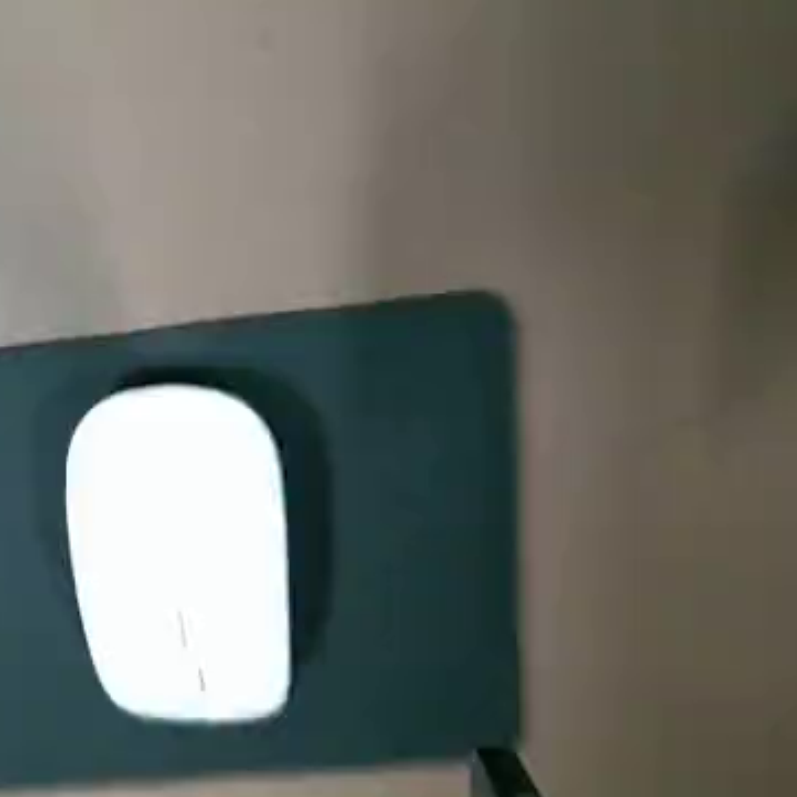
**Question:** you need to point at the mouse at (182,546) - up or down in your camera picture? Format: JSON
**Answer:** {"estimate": "up"}

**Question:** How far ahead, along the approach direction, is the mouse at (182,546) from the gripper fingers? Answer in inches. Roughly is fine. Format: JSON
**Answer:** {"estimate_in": 3}

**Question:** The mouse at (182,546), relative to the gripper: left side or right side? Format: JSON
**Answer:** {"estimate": "left"}

